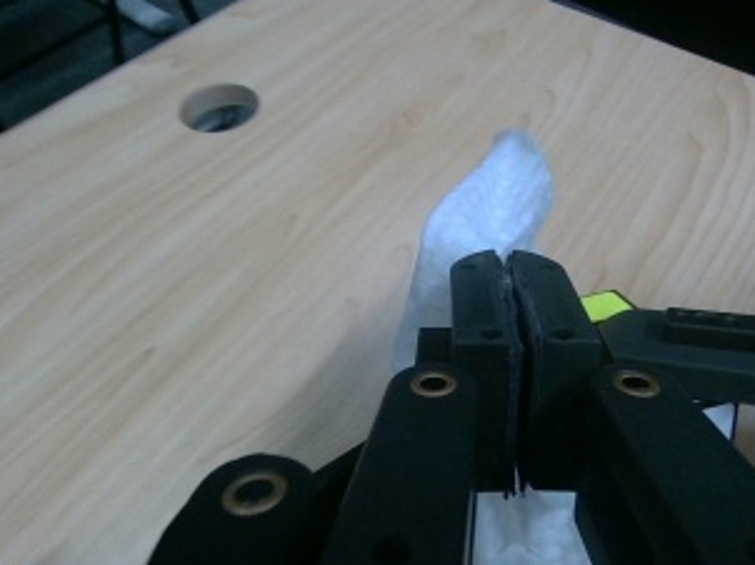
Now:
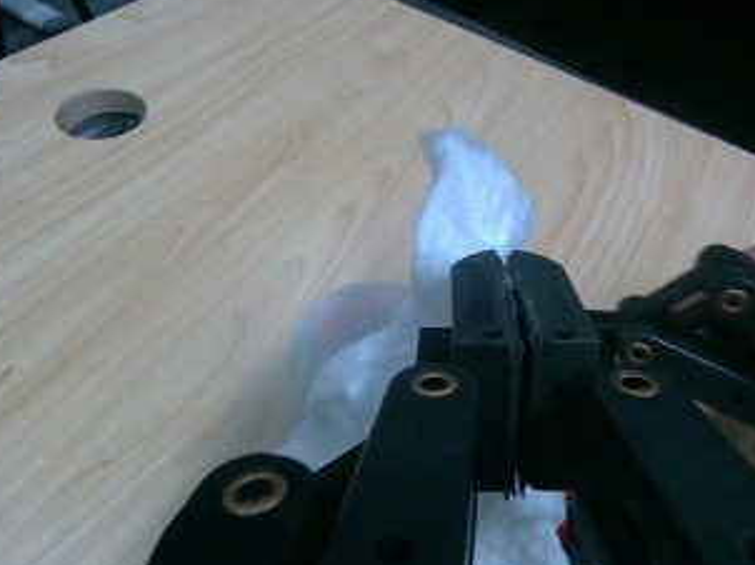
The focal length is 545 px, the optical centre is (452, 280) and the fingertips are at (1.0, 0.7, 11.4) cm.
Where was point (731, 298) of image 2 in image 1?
out of view
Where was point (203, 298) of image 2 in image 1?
[319, 284]
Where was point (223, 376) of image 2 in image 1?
[339, 360]
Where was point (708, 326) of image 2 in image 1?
out of view
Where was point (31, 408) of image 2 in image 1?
[171, 386]
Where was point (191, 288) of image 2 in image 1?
[307, 274]
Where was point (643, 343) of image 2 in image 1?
out of view
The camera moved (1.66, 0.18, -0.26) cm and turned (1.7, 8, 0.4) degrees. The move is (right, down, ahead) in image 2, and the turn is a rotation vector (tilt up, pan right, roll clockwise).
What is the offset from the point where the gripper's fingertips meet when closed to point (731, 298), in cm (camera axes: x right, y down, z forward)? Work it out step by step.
In image 1: out of view, so can't triangulate
Depth by eye ~ 11.2 cm
Right of the camera = (x - centre x) * depth / focal length = (731 - 452) * 11.2 / 545 = 5.7 cm
Down from the camera = (y - centre y) * depth / focal length = (298 - 280) * 11.2 / 545 = 0.4 cm
From the fingertips = (right, down, depth) - fingertips = (5.7, 0.4, 11.2) - (1.0, 0.7, 11.4) = (4.7, -0.3, -0.2) cm
Between the fingers? maybe
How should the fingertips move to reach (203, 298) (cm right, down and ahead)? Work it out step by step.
In image 1: (319, 284)
Lens distortion: small
With the camera's turn undone = (319, 284) rotated by (-1.7, -8, -0.4) degrees = (235, 302)
Disparity in x = 235 - 203 = 32 px
Pixels from centre = 235 - 452 = -217 px
Depth = (focal length * move right - pixels from centre * move ahead) / disparity = (545 * 1.66 - (-217) * (-0.26)) / 32 = (904.7 - 56.42) / 32 = 848.28 / 32 = 26.5 cm
Right of the camera = (x - centre x) * depth / focal length = (203 - 452) * 26.5 / 545 = -12.1 cm
Down from the camera = (y - centre y) * depth / focal length = (298 - 280) * 26.5 / 545 = 0.9 cm
From the fingertips = (right, down, depth) - fingertips = (-12.1, 0.9, 26.5) - (1.0, 0.7, 11.4) = (-13.1, 0.2, 15.1) cm
Between the fingers? no
